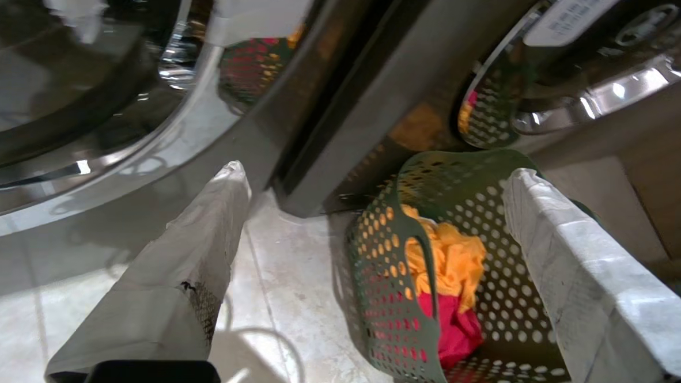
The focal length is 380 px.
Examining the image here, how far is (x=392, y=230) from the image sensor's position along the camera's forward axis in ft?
1.74

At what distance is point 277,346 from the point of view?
66.4 centimetres

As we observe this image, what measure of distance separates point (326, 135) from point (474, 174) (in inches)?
14.40

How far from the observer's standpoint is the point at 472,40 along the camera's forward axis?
0.34 meters

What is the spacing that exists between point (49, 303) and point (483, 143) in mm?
719

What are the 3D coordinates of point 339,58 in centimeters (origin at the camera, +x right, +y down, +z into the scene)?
(-0.2, -12.1, 34.5)

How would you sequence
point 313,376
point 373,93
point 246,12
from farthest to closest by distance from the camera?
point 313,376 > point 373,93 > point 246,12

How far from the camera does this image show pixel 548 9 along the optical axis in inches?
12.58

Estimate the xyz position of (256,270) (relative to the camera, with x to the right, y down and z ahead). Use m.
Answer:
(-0.159, 0.148, 0.701)

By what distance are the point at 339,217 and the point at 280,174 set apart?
0.686 ft

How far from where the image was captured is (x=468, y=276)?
2.248ft

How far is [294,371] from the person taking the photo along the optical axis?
25.92 inches

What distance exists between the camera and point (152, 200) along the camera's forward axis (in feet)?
1.40

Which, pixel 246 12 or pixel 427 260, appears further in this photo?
pixel 427 260

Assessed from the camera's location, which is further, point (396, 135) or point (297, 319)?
point (297, 319)

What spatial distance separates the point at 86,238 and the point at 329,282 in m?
0.43

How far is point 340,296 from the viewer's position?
2.420 ft

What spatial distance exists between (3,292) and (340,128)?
1.593 ft

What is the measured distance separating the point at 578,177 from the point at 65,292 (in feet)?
4.38

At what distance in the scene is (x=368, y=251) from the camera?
0.64 metres

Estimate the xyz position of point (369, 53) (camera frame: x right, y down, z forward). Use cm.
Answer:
(2.6, -13.0, 35.7)

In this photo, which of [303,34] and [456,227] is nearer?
[303,34]

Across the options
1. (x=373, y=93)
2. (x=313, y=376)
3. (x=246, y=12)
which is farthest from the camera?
(x=313, y=376)
